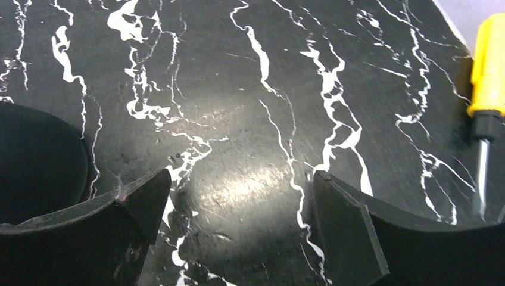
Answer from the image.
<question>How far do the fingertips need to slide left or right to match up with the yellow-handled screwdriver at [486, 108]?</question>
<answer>15.9 cm right to line up with the yellow-handled screwdriver at [486, 108].</answer>
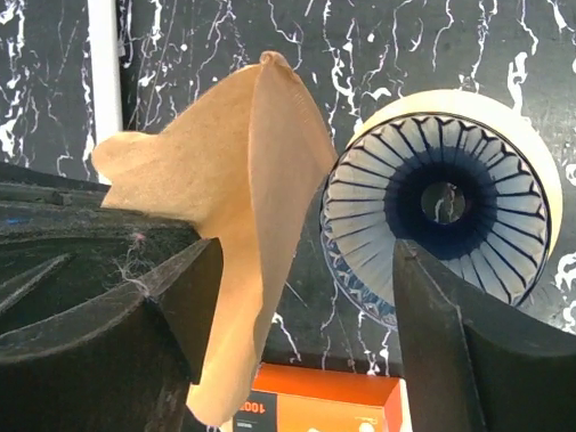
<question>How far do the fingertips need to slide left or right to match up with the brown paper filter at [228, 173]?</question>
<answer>1.9 cm left to line up with the brown paper filter at [228, 173].</answer>
